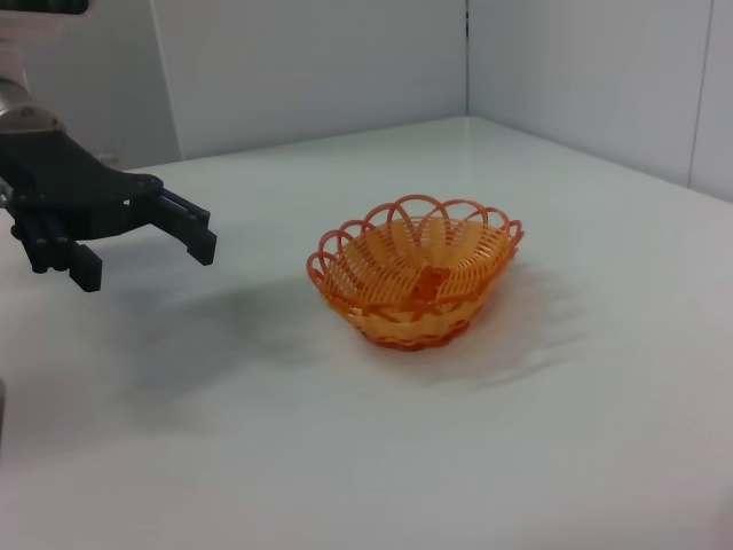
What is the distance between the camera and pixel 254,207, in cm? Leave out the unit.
68.1
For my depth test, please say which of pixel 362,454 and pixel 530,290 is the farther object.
pixel 530,290
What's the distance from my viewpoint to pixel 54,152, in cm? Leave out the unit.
40.9
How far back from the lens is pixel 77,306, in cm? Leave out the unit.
50.6
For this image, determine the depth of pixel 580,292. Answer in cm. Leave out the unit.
47.1
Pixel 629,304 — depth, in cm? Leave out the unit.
45.3
